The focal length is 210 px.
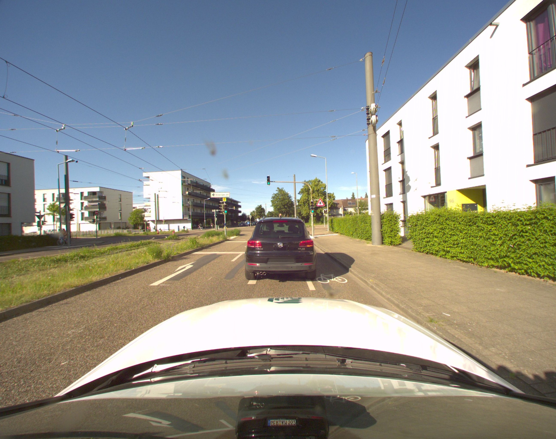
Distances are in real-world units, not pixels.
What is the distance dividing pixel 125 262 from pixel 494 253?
10508mm

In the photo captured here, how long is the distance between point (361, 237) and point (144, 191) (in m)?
61.9

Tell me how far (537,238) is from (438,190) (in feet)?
27.1

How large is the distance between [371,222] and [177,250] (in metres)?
9.82

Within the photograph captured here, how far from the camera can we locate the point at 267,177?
1948 centimetres

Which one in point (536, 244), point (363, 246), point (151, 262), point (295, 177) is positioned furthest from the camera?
point (295, 177)

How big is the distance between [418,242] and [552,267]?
3.99 metres

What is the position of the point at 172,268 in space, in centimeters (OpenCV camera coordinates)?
(-362, 164, 687)

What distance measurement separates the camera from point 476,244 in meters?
5.67

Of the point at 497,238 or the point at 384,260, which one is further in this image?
the point at 384,260

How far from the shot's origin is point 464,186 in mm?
9862

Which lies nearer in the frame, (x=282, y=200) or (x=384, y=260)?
(x=384, y=260)

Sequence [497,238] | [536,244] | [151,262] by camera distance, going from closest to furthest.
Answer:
[536,244], [497,238], [151,262]

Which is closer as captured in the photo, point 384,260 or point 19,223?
point 384,260

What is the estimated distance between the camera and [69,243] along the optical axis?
64.7 feet

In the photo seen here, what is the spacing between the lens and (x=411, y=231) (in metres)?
8.42

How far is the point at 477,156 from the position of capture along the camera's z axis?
9.27m

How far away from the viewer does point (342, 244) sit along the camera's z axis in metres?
11.8

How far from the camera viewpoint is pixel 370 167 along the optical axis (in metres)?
10.8

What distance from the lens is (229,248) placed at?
12.0 metres

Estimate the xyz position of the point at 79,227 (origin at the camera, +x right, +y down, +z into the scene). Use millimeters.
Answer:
(-57838, 2671, 59412)

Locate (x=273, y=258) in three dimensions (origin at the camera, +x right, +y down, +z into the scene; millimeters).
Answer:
(-207, 940, 4909)

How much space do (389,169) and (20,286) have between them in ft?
65.5
